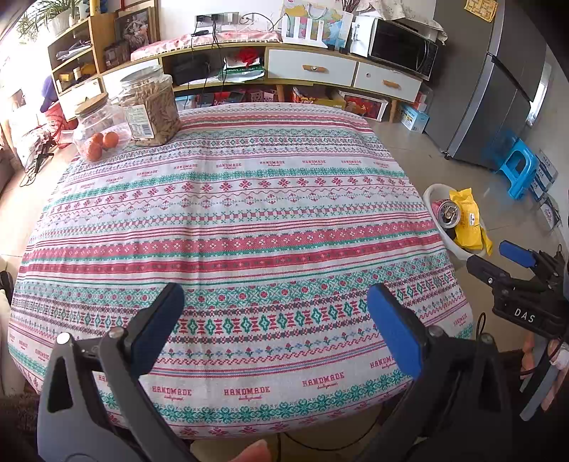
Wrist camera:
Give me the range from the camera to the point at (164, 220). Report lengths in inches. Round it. 10 in
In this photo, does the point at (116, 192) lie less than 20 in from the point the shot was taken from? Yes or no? Yes
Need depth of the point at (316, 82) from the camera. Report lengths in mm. 986 mm
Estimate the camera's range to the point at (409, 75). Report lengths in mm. 900 mm
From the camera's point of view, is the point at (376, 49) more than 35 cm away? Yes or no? Yes
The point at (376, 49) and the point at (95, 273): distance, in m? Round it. 1.35 m
